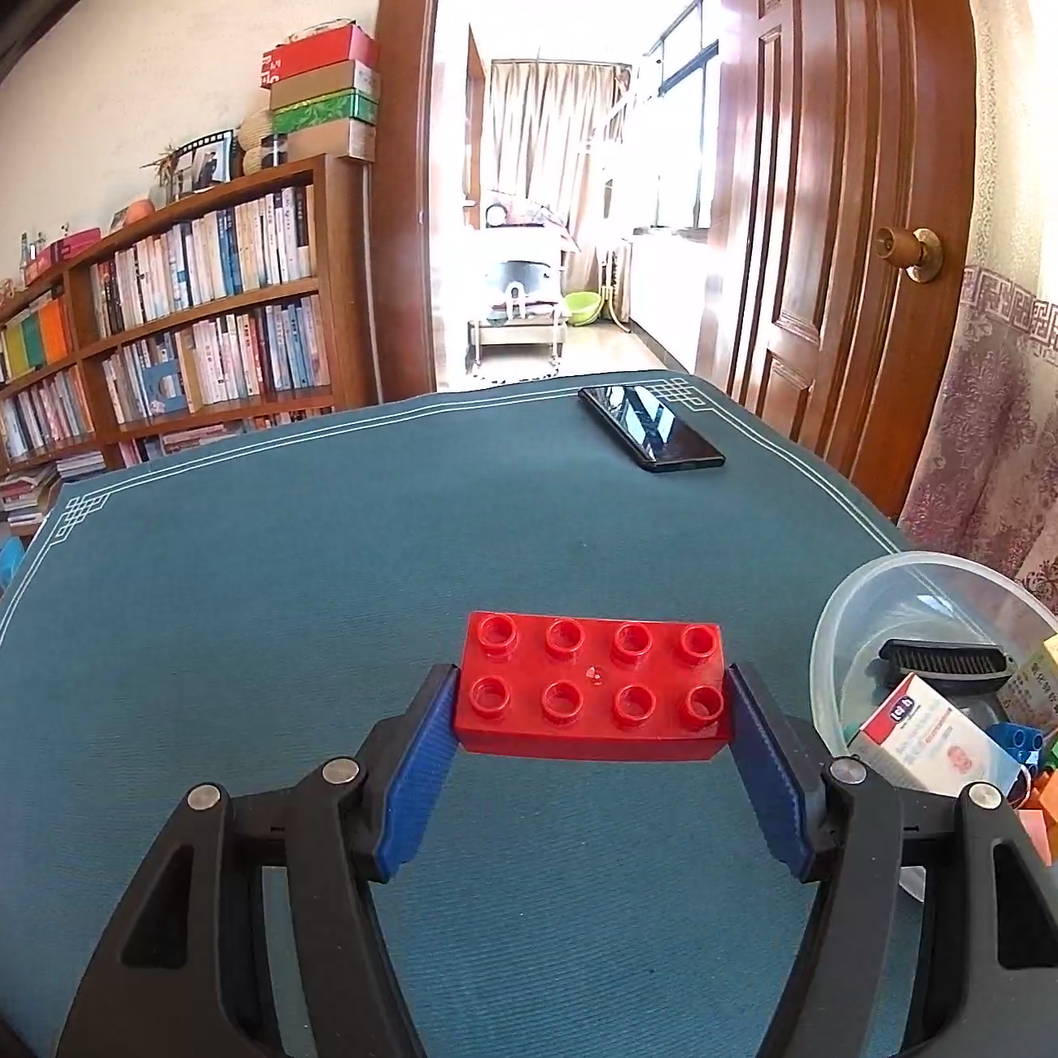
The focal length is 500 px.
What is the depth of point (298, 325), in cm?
87.0
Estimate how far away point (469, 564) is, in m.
0.291
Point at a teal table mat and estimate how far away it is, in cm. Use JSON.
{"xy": [313, 570], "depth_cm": 27.6}
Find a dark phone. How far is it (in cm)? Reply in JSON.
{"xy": [651, 428], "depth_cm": 43.1}
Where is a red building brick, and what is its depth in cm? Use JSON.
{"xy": [594, 688], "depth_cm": 10.6}
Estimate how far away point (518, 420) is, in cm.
44.4
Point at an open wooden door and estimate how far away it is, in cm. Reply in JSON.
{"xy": [842, 204], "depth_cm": 56.8}
